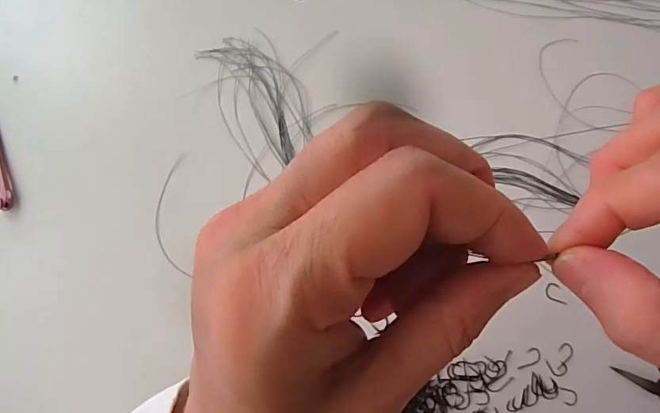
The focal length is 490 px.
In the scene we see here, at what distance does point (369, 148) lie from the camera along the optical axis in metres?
0.104

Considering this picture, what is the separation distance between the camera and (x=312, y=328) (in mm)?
88

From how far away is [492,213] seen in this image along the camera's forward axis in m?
0.098

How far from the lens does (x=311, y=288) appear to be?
0.284 ft

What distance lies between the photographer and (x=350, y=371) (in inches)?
4.11

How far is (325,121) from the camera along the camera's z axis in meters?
0.268
